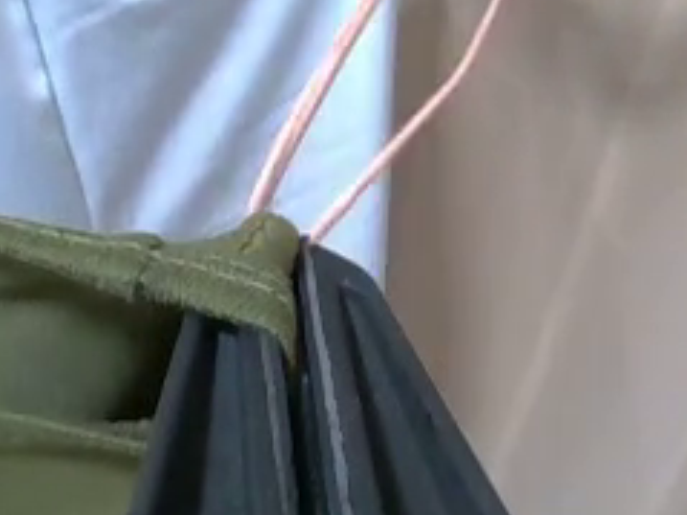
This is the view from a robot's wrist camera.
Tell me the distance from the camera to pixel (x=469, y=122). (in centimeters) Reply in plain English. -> The estimated depth of pixel (x=469, y=122) from the camera is 65.9 cm.
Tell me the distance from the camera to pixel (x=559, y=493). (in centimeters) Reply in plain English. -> The estimated depth of pixel (x=559, y=493) from the camera is 73.6 cm.
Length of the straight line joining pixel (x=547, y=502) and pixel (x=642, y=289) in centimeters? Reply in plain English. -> The estimated distance from pixel (x=642, y=289) to pixel (x=547, y=502) is 19.7 cm.
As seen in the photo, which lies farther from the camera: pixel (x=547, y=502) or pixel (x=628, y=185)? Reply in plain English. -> When pixel (x=547, y=502) and pixel (x=628, y=185) are compared by camera distance, the farther is pixel (x=547, y=502).
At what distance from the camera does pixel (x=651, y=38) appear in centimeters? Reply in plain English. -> The picture puts pixel (x=651, y=38) at a depth of 59.7 cm.
